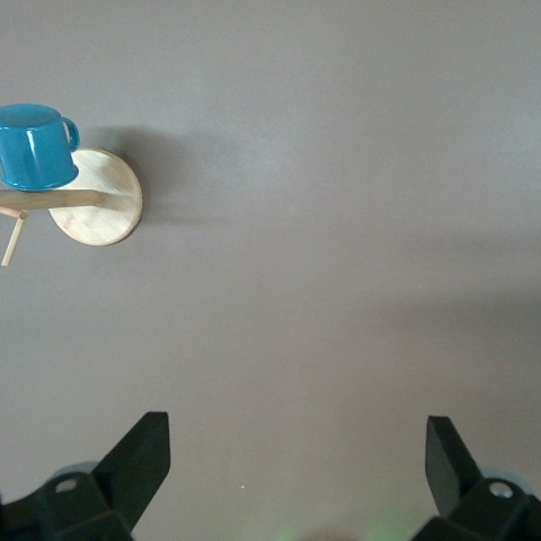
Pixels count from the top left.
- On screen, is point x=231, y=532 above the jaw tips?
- No.
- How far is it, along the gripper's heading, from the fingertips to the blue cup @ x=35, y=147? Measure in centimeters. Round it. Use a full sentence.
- The forward distance from the fingertips along the tool axis to the blue cup @ x=35, y=147 is 30 cm.
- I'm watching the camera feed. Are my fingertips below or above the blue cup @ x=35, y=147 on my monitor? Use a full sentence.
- In the picture, the fingertips are below the blue cup @ x=35, y=147.
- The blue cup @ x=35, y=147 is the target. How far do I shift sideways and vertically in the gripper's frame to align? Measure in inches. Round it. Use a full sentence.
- To line the gripper up with the blue cup @ x=35, y=147 in its own frame, it should move 11 in to the left and 7 in up.
